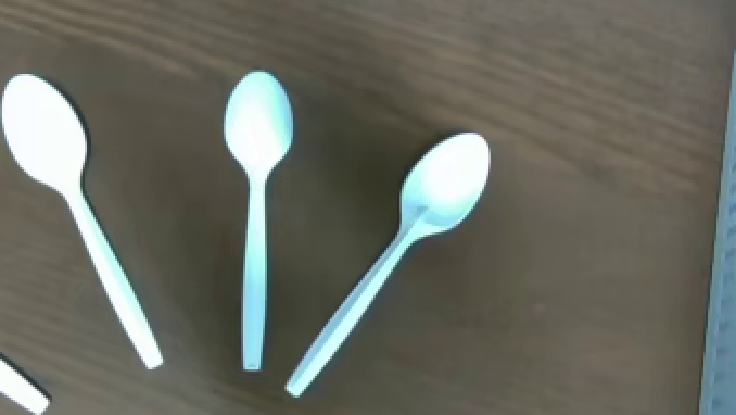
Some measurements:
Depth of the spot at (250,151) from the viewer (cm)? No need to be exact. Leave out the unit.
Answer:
38
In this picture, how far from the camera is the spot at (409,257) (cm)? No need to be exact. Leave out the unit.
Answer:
38
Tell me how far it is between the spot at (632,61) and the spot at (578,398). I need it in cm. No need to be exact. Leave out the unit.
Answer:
21
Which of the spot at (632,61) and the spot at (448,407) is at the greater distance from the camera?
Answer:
spot at (632,61)
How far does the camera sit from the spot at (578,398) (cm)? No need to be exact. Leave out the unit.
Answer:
36
